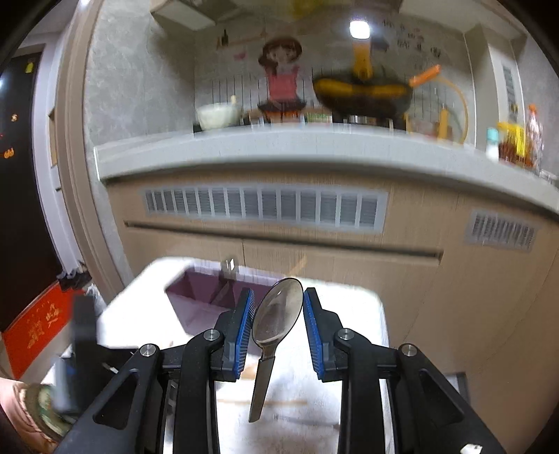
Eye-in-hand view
Operator: Work out how far the silver spoon at <278, 316> is from the camera's viewpoint. Measure in inches.
Robot: 4.6
Operator: Work out how far the spot at <414, 214> is from the camera's viewpoint. Measure in inches.
Robot: 13.6
Operator: Work out how far the spot at <376, 160> is from the camera's viewpoint. Measure in inches.
Robot: 12.0
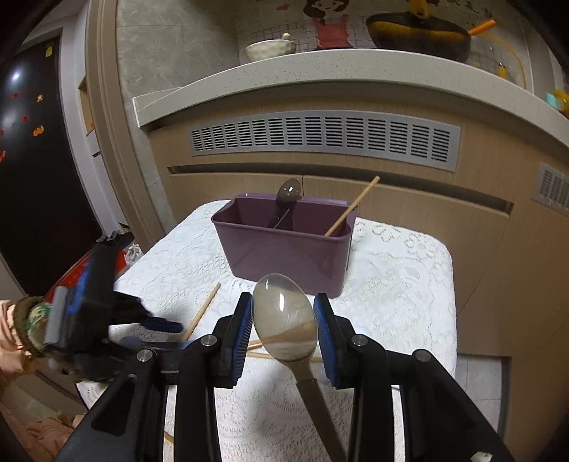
Operator: Work out how far the metal spoon at <284, 320> is from the camera's viewpoint. Measure in inches.
Robot: 4.3
Operator: Work out how far the spot at <130, 331> is from the camera's viewpoint. Measure in inches.
Robot: 10.5
Operator: Work out how far the spot at <150, 132> is from the camera's viewpoint. Measure in inches.
Robot: 20.9
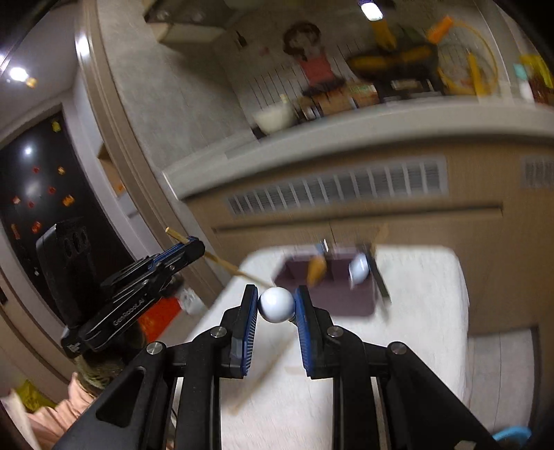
Operator: Work out how far the white spoon at <360, 268> is from the camera's viewpoint. Measure in inches.
Robot: 13.9
Operator: Work out how far the slatted vent at <339, 188> is from the camera's viewpoint. Measure in inches.
Robot: 17.5
Operator: Work out how far the orange-handled utensil at <317, 270> is from the camera's viewpoint. Measure in inches.
Robot: 15.4
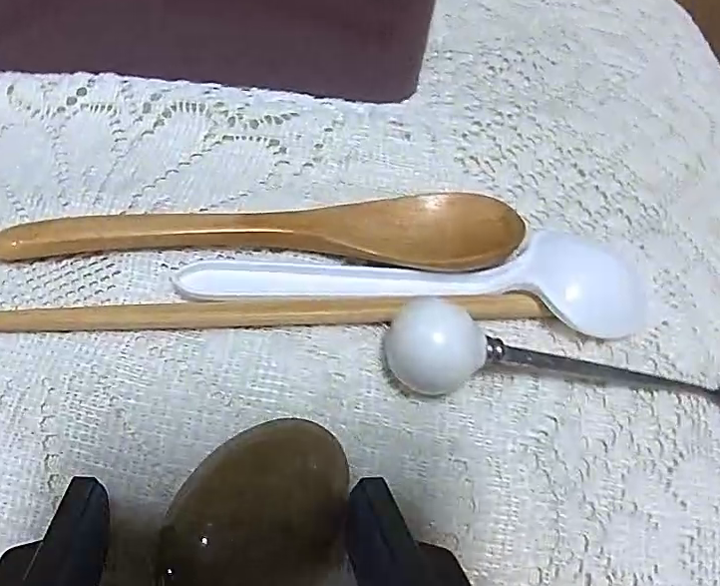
Operator: Work out how far the dark translucent spoon at <253, 503> is from the camera's viewpoint. Measure in inches.
Robot: 4.5
Operator: Work out how far the spot at <430, 186> is from the camera's viewpoint. Measure in inches.
Robot: 7.3
Operator: Work out how far the spot at <340, 267> is from the camera's viewpoint. Measure in inches.
Robot: 6.3
